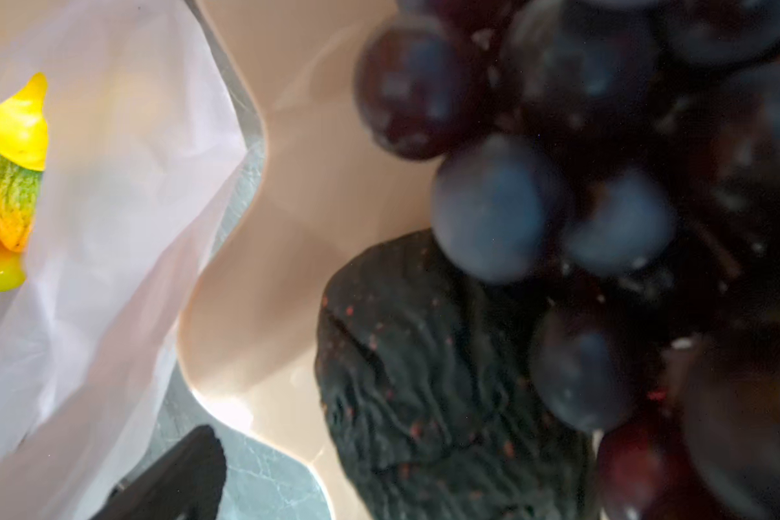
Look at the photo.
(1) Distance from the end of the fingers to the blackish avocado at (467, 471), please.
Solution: 0.022m
